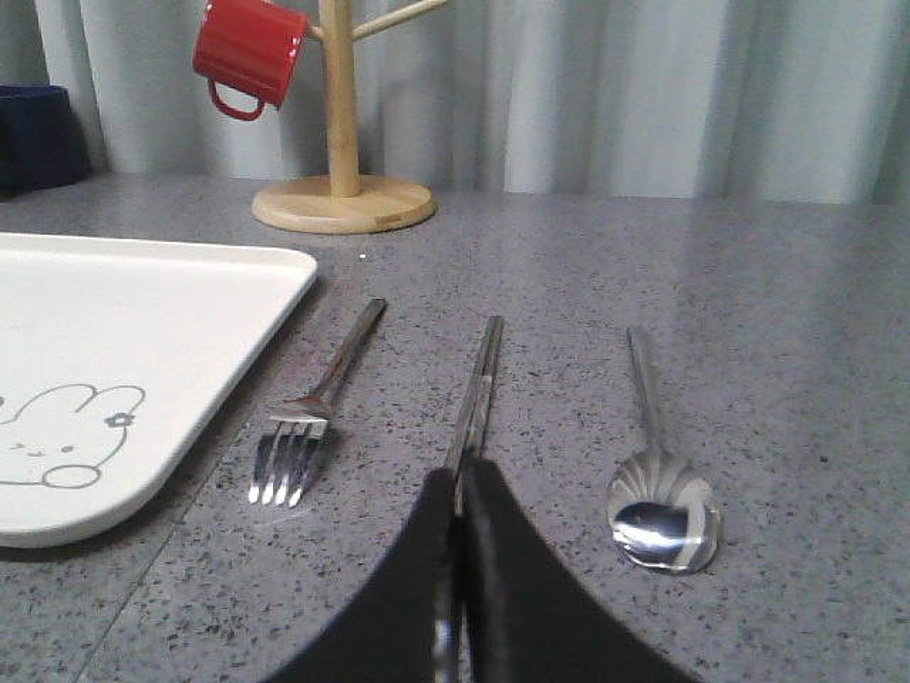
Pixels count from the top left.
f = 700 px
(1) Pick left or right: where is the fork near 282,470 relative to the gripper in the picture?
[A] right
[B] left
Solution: B
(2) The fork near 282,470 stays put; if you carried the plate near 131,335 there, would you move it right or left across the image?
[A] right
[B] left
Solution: A
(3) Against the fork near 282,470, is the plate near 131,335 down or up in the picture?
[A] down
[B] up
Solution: B
